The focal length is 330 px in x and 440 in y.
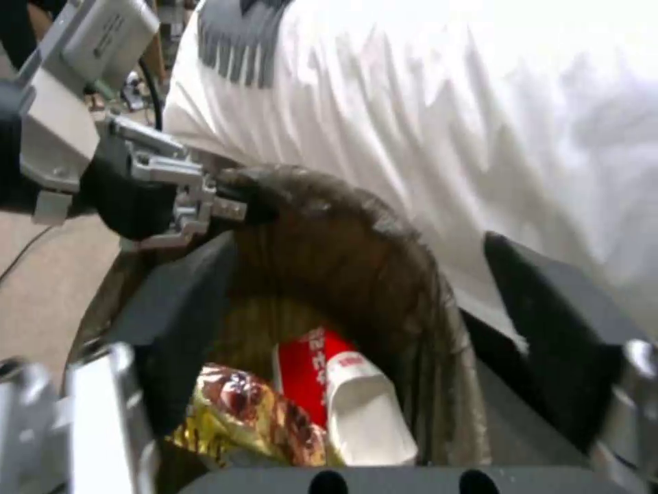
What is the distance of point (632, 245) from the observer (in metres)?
0.271

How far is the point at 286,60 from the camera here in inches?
21.72

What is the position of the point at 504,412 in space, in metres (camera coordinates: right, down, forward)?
(0.245, 0.174, 0.461)

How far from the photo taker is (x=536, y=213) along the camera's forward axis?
1.065 feet

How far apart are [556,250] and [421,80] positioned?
0.649 feet

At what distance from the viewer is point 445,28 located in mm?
374

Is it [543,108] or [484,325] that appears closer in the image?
[543,108]

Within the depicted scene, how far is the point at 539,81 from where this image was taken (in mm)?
316

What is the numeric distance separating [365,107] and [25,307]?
2.929ft

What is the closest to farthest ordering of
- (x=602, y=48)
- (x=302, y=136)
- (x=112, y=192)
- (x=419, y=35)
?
(x=112, y=192), (x=602, y=48), (x=419, y=35), (x=302, y=136)

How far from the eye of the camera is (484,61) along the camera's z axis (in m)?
0.347

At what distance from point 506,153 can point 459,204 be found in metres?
0.066

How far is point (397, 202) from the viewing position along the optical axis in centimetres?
44.5

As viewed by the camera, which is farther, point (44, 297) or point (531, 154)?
point (44, 297)

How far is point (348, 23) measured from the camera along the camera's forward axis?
45.7 centimetres

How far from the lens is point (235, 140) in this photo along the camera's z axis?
0.753 m

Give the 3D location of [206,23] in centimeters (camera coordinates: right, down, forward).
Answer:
(-27.3, -37.2, 74.2)

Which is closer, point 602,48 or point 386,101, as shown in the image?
point 602,48

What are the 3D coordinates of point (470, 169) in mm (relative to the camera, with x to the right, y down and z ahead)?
(155, -63, 365)

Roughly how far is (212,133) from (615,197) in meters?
0.781

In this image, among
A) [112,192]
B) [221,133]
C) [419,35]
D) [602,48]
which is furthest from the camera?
[221,133]

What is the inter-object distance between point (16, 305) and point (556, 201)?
1086 mm

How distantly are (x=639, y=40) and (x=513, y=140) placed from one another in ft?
0.344
